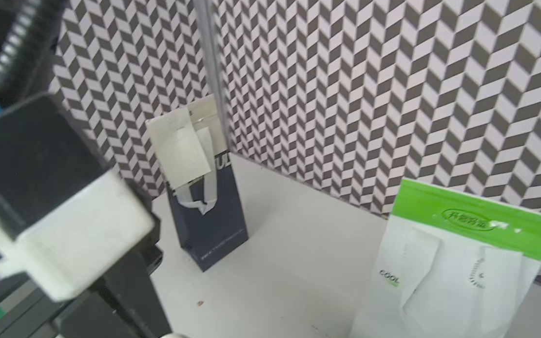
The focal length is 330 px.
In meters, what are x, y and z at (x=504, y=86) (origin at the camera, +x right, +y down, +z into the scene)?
(0.291, -0.093, 0.490)

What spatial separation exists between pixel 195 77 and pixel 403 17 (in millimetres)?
467

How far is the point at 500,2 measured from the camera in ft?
1.521

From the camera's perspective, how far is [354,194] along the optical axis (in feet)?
2.328

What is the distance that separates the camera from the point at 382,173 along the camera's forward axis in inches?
25.49

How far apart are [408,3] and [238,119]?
1.449 feet

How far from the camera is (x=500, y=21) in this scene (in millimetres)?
470

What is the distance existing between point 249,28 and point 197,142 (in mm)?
328

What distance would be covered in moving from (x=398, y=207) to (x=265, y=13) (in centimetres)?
50.2

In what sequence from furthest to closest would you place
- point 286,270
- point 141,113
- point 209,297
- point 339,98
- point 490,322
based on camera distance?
1. point 141,113
2. point 339,98
3. point 286,270
4. point 209,297
5. point 490,322

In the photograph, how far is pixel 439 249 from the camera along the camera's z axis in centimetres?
30.2

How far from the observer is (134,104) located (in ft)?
2.366

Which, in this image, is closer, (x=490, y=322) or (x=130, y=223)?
(x=130, y=223)

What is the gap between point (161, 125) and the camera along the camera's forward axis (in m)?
0.480

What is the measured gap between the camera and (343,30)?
60.0 centimetres

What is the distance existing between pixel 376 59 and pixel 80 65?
0.535 metres

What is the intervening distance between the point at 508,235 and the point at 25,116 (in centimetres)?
32.5

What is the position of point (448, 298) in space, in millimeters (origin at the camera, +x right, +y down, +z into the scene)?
(149, 105, 295)

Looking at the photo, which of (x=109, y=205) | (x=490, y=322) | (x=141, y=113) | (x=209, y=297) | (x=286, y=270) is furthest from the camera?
(x=141, y=113)

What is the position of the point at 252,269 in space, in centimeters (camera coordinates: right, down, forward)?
(-3.3, 17.5, 58.9)

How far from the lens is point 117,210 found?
88mm

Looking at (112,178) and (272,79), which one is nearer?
(112,178)

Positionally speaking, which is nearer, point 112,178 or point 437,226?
point 112,178
